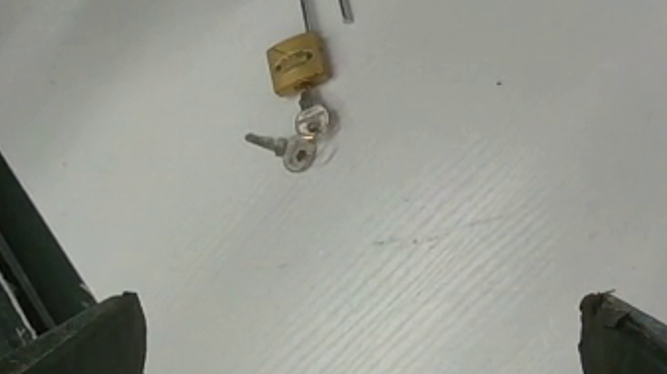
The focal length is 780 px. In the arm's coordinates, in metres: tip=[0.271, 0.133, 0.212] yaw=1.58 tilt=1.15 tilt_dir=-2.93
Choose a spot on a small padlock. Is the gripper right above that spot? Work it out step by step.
Small padlock: at (297, 56)
Going straight down, the gripper lands at: (557, 352)
Error right in the image ≈ -0.124 m
Error up in the image ≈ 0.154 m
Image right, in the arm's axes = (cos(yaw), sin(yaw)) = (cos(1.58), sin(1.58)) = (-0.009, 1.000)
Image up, in the arm's axes = (-sin(yaw), cos(yaw)) = (-1.000, -0.009)
Move = error right × image right + error up × image up = -0.124 × (-0.009, 1.000) + 0.154 × (-1.000, -0.009) = (-0.153, -0.125) m
Target = tip + move = (0.271, 0.133) + (-0.153, -0.125) = (0.118, 0.008) m
Length of the move = √((-0.153)² + (-0.125)²) = 0.198 m
Lined up (within 0.02 m)? 0.198 ≥ 0.02, so no
